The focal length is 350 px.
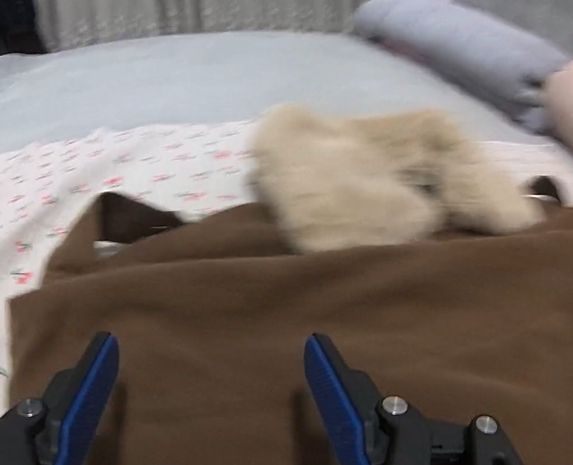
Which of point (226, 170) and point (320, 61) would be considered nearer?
point (226, 170)

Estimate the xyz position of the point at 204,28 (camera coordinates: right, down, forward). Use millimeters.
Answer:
(-413, -1203, 1732)

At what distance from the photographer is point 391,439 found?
0.066 metres

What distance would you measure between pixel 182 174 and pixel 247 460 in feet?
0.782

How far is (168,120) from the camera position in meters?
0.398

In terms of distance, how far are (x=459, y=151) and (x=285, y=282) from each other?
0.203 metres

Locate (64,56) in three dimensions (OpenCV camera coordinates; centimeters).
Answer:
(-62.9, -55.8, 78.6)

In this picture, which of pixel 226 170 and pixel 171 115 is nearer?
pixel 226 170

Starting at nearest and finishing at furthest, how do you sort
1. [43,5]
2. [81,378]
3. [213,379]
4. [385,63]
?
1. [81,378]
2. [213,379]
3. [385,63]
4. [43,5]

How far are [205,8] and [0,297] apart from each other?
202.0 centimetres

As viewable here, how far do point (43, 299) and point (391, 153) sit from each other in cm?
27.2

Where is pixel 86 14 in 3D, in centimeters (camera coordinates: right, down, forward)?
(-101.6, -126.2, 140.2)

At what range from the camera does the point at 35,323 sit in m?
0.117

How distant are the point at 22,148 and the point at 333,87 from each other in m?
0.496

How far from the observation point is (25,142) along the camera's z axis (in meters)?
0.345

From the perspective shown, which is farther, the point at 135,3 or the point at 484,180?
the point at 135,3

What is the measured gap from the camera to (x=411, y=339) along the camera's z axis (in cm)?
14.9

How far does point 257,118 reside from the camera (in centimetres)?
41.8

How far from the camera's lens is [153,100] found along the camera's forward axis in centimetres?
45.6

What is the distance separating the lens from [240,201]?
0.263 m

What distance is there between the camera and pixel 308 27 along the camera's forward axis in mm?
1946

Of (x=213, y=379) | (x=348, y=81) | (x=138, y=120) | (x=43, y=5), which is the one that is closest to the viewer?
(x=213, y=379)

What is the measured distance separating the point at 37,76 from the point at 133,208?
2.437 ft
